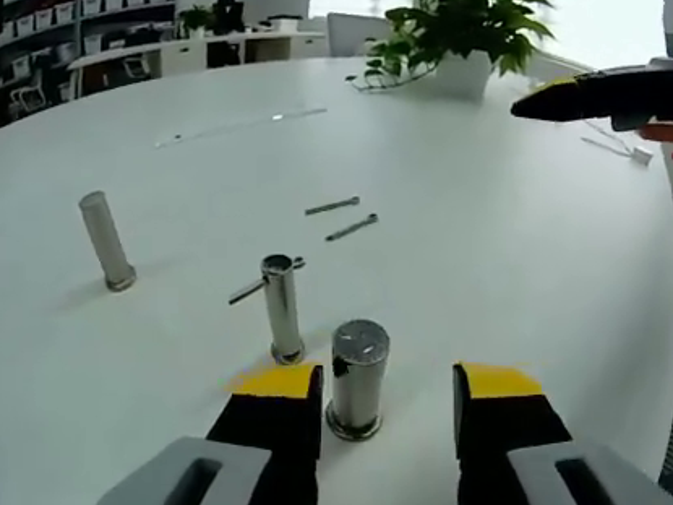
<question>Depth to the desk at (537, 244), please.</question>
<answer>roughly 26.8 centimetres</answer>
<question>Judging by depth only, is the point at (522, 406) nearer to the viewer than the point at (578, 202)? (Y/N)</question>
<answer>Y</answer>
<question>Along the viewing direction, how far away is the point at (547, 150)?</question>
<answer>roughly 48.3 centimetres</answer>
<question>Roughly how far is the point at (522, 406) from the desk at (537, 244) in the actual scene?</question>
<answer>roughly 23.4 centimetres</answer>
<question>Using depth, how far is the point at (112, 151) from the point at (574, 150)?</question>
<answer>roughly 77.3 centimetres</answer>
<question>Report the point-to-point distance between the point at (628, 366) and the point at (547, 150).</question>
<answer>roughly 44.3 centimetres</answer>
<question>Quick one: depth of the point at (112, 151)?</question>
<answer>roughly 38.7 centimetres</answer>
<question>Compute the depth of the point at (531, 385) in camera coordinates.</question>
<answer>roughly 8.6 centimetres</answer>
